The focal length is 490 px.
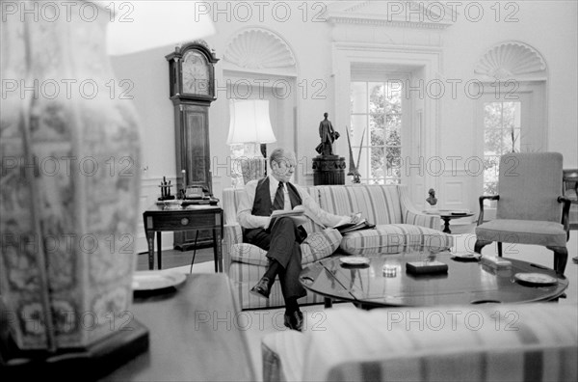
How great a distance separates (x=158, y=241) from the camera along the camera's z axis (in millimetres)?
3941

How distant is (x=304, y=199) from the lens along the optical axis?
3711 mm

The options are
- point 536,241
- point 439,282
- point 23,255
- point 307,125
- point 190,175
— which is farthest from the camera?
point 307,125

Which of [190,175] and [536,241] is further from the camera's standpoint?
[190,175]

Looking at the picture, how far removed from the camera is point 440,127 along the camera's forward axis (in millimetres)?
7094

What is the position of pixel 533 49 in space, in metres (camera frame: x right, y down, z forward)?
(3.60, -2.08, 7.21)

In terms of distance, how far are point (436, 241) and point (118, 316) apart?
3443mm

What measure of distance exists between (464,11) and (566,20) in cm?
156

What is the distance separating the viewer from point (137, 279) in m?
0.97

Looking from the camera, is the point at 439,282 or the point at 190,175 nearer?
the point at 439,282

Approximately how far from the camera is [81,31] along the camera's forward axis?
0.58m

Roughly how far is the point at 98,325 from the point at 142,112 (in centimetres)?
501

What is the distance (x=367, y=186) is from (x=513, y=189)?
53.3 inches

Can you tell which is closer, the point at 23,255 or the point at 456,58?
the point at 23,255

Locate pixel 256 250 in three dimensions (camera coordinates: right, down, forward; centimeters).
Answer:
(-21, 39, 321)

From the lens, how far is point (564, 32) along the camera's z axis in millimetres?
7234

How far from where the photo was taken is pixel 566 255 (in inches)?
144

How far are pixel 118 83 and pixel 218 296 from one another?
403mm

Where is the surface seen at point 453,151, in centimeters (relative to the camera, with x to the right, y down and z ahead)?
(241, -57, 716)

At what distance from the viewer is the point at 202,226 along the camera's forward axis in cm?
346

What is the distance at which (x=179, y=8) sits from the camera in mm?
811

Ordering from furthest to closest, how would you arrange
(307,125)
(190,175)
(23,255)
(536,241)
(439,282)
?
(307,125) → (190,175) → (536,241) → (439,282) → (23,255)

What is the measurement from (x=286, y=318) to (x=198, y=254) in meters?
2.45
